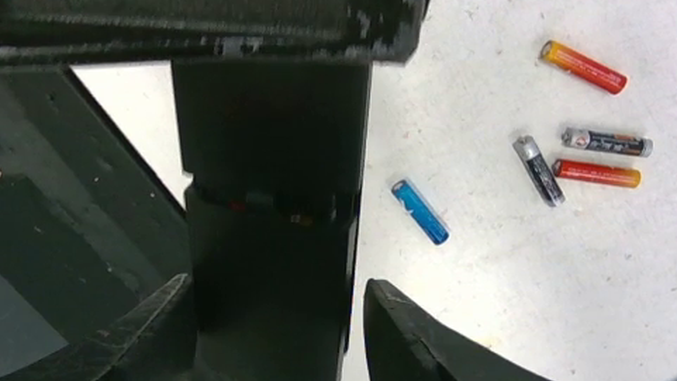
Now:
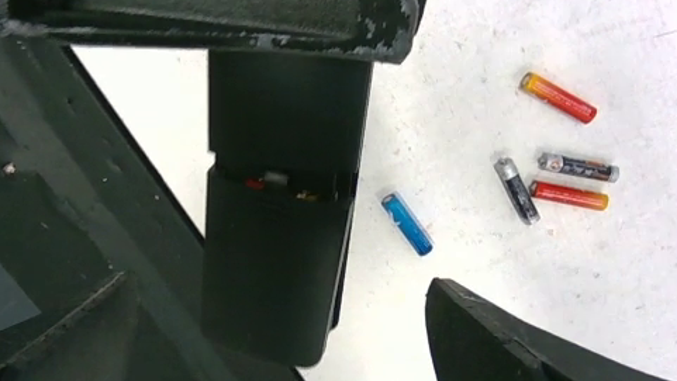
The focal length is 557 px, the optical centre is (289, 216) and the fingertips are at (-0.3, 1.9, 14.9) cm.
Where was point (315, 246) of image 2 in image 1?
[313, 273]
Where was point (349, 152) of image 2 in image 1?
[347, 168]
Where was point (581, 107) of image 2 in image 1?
[609, 76]
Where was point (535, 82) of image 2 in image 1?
[557, 51]
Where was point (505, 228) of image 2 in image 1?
[528, 211]
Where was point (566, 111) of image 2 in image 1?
[592, 82]
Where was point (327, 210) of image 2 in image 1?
[323, 234]
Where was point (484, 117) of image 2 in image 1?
[501, 92]
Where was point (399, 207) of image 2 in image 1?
[410, 194]
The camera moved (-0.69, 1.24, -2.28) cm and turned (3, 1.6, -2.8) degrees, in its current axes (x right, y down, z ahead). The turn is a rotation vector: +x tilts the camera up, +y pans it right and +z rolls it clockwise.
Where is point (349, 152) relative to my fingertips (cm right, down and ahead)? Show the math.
In image 1: (347, 168)
Lens distortion: small
Without the rotation = (347, 168) rotated by (-3, -1.6, 2.8) degrees = (333, 200)
Shift in y = 200 - 152 = 48 px
Pixels from centre = 200 - 216 = -16 px
Depth = (focal length · move down - pixels from centre · move ahead) / shift = (557 · 1.24 - (-16) · (-2.28)) / 48 = (690.68 - 36.48) / 48 = 654.2 / 48 = 13.6 cm
Right of the camera = (x - centre x) · depth / focal length = (349 - 289) · 13.6 / 557 = 1.5 cm
Down from the camera = (y - centre y) · depth / focal length = (152 - 216) · 13.6 / 557 = -1.6 cm
Offset = (right, down, depth) - fingertips = (1.5, -1.6, 13.6) - (-0.3, 1.9, 14.9) = (1.8, -3.5, -1.3) cm
Would closing now pinch that exact spot? no
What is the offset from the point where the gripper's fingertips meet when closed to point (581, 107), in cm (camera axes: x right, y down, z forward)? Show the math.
In image 1: (609, 76)
Lens distortion: small
Without the rotation = (609, 76) rotated by (-3, -1.6, 2.8) degrees = (591, 123)
Shift in y = 123 - 107 = 16 px
Pixels from centre = 123 - 216 = -93 px
Depth = (focal length · move down - pixels from centre · move ahead) / shift = (557 · 1.24 - (-93) · (-2.28)) / 16 = (690.68 - 212.04) / 16 = 478.64 / 16 = 29.9 cm
Right of the camera ≈ 15.9 cm
Down from the camera ≈ -5.9 cm
Offset = (right, down, depth) - fingertips = (15.9, -5.9, 29.9) - (-0.3, 1.9, 14.9) = (16.2, -7.8, 15.0) cm
Would closing now pinch that exact spot? no
